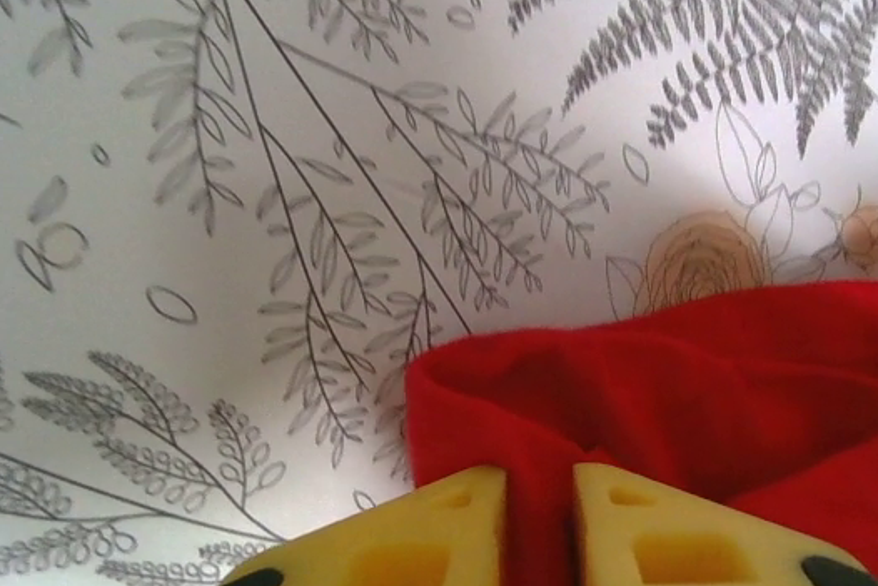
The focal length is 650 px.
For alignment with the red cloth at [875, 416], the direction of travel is right.
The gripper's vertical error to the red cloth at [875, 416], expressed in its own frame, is 22 mm down.
